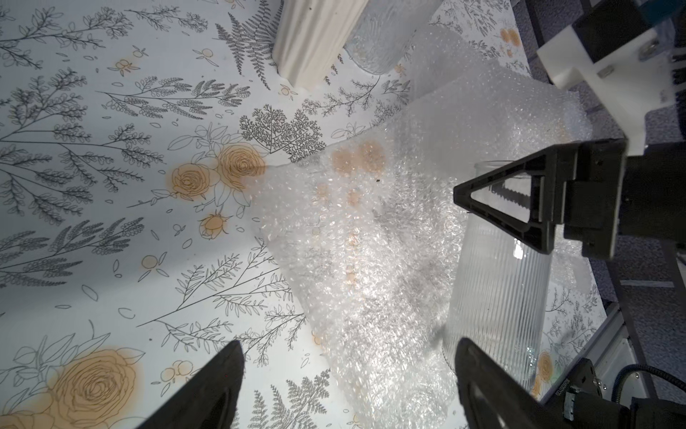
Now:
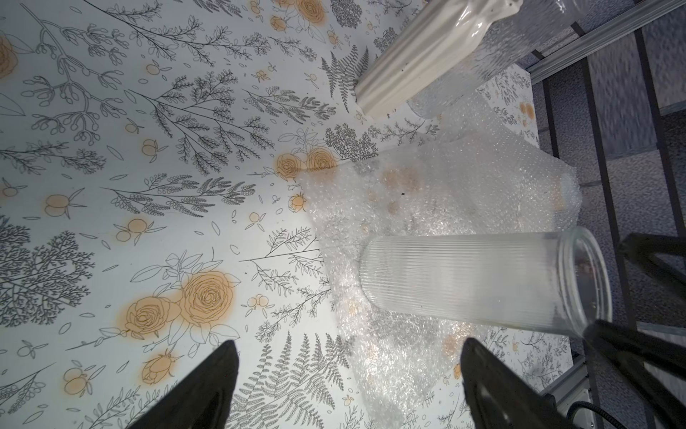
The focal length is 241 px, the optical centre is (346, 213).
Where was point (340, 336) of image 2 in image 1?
[307, 377]
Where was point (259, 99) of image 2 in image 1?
[127, 100]
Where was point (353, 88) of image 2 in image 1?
[270, 56]
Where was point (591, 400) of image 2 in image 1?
[633, 351]
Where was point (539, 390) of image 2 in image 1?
[572, 358]
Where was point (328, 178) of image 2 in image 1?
[255, 181]
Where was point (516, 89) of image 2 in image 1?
[492, 15]
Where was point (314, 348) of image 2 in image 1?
[273, 403]
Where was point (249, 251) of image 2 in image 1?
[150, 309]
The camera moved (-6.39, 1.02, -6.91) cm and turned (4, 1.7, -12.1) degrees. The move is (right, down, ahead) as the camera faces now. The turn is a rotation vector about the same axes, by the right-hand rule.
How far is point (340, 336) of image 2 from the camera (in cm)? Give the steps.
Same point in image 1: (307, 377)
Lens distortion: small, but non-square pixels can throw off triangulation
Depth by eye: about 27.2 cm
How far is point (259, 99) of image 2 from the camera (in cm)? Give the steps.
Same point in image 1: (127, 100)
Lens distortion: small, but non-square pixels can throw off triangulation
Depth by eye: about 25.9 cm
